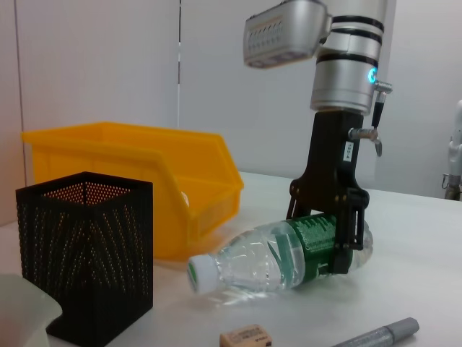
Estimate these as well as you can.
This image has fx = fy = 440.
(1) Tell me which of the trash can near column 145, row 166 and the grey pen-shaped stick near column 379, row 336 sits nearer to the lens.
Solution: the grey pen-shaped stick
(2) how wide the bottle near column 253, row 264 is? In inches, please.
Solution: 2.2 in
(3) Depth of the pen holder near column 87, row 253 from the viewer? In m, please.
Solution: 0.303 m
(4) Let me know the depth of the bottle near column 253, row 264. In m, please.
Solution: 0.376 m
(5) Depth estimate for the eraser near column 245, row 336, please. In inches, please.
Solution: 12.8 in
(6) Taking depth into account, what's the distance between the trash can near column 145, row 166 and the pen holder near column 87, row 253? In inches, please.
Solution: 5.9 in
